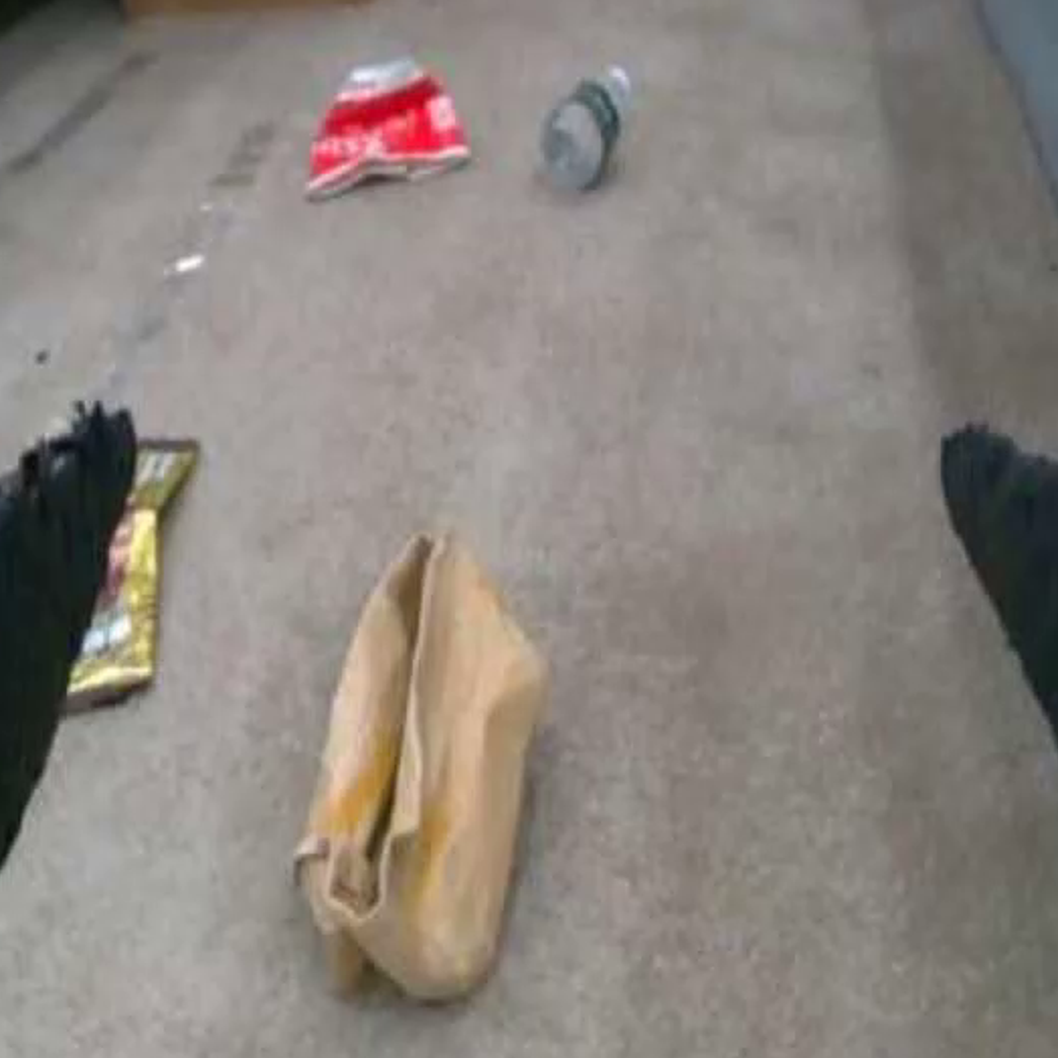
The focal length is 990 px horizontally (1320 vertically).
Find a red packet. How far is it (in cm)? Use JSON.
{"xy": [391, 122], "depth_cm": 101.1}
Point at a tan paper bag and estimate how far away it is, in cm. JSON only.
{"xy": [405, 860], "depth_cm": 41.6}
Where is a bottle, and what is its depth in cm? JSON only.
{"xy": [579, 132], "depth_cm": 90.5}
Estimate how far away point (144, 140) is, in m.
1.169
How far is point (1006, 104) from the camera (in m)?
0.942
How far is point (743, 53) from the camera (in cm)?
111.9
